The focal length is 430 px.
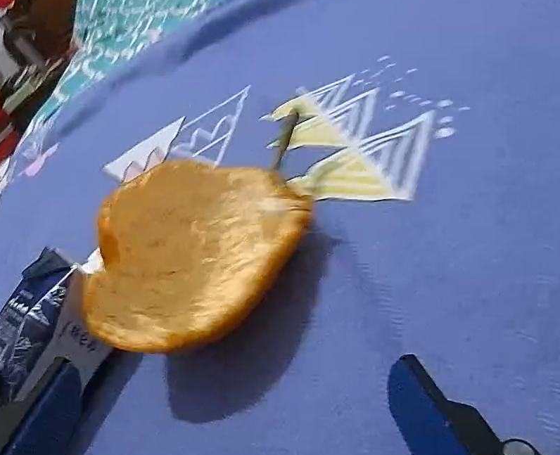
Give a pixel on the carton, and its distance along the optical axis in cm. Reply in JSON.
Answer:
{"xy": [37, 318], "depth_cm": 16.1}

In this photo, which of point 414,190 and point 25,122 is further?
point 25,122

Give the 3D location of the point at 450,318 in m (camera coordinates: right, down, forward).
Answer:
(0.059, 0.030, 0.139)

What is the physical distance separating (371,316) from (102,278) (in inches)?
4.09

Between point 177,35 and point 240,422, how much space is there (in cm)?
50.8

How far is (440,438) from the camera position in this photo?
8.2cm

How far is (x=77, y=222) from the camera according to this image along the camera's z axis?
0.318m

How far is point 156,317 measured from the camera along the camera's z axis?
146mm

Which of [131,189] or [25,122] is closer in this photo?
[131,189]

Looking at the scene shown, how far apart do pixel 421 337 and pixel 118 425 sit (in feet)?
0.432

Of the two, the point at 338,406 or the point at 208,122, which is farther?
the point at 208,122

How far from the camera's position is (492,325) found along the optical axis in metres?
0.130

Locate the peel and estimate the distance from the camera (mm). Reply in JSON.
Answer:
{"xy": [195, 255], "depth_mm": 162}

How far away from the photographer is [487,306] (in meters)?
0.135

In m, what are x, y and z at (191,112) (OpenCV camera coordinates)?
(-0.075, -0.101, 0.363)

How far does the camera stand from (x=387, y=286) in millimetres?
159

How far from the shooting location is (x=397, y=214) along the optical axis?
0.181 metres

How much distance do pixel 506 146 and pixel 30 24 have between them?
2.481m

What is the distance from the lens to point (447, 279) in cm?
14.9
